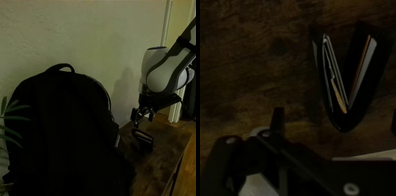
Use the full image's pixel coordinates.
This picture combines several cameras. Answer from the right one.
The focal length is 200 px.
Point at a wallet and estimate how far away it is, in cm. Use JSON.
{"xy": [346, 122], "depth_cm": 22.6}
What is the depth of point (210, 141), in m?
0.37
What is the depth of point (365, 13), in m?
0.25
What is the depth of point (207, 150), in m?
0.38
